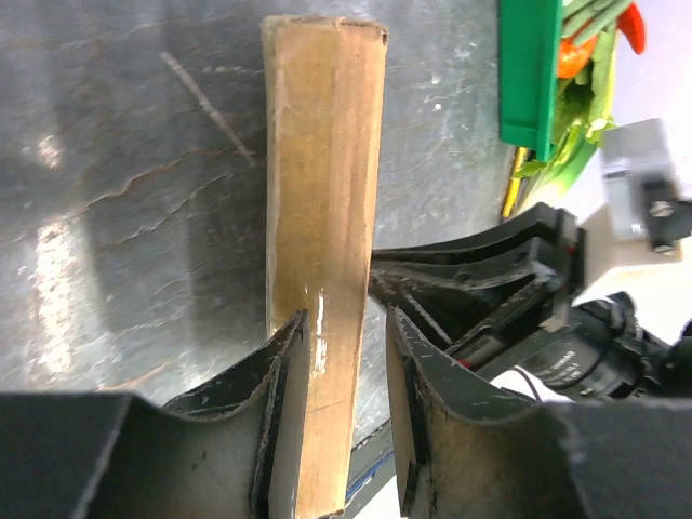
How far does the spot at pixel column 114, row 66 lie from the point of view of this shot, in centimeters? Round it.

That's 16 cm.

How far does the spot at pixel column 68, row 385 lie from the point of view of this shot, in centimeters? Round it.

That's 18 cm.

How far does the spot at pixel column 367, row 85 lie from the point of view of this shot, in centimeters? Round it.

That's 14 cm.

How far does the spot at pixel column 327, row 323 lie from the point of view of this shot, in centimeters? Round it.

That's 16 cm.

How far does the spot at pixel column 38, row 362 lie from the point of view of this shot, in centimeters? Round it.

That's 17 cm.

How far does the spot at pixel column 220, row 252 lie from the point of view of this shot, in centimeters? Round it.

That's 23 cm.

